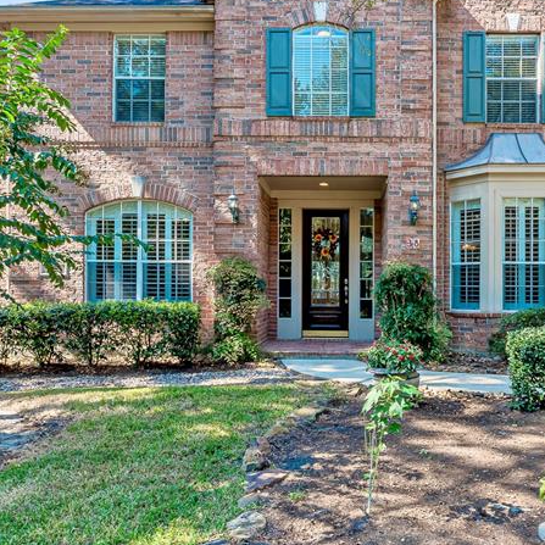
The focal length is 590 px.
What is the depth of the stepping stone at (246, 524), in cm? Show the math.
Endpoints: (227, 534), (266, 517)
Actual span ≈ 25.0 cm
Span in the image = √((266 − 227)² + (534 − 517)²) = 43 px
Distance from the camera = focal length × actual span ÷ span in the image = 590 × 25.0 ÷ 43 = 343.0 cm
